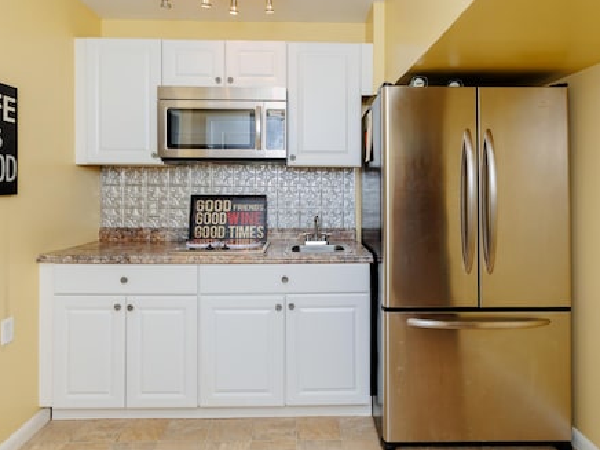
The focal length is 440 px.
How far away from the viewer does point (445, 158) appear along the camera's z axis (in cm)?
209

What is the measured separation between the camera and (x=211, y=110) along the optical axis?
2656mm

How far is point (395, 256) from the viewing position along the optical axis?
83.5 inches

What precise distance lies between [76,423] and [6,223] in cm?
116

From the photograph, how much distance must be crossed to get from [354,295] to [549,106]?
1320 millimetres

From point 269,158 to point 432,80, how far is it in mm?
1037

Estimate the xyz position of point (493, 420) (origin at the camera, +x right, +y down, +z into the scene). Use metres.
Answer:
(0.90, 0.91, 2.17)

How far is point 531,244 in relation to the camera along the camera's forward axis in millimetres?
2128

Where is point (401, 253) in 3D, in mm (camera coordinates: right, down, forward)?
(472, 133, 2119)

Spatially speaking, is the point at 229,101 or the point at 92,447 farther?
the point at 229,101

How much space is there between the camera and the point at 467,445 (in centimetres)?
227

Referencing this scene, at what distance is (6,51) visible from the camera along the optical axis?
196 centimetres

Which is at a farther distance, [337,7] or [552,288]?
[337,7]

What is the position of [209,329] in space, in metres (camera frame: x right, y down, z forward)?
(-0.49, 0.56, 2.38)

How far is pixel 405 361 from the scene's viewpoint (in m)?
2.15

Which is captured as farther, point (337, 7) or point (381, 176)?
point (337, 7)

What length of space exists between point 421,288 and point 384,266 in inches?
7.7

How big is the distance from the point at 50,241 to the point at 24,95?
0.79 metres

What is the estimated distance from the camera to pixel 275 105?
2.67 meters

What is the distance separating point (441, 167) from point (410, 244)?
386mm

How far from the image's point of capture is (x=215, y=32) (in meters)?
2.91
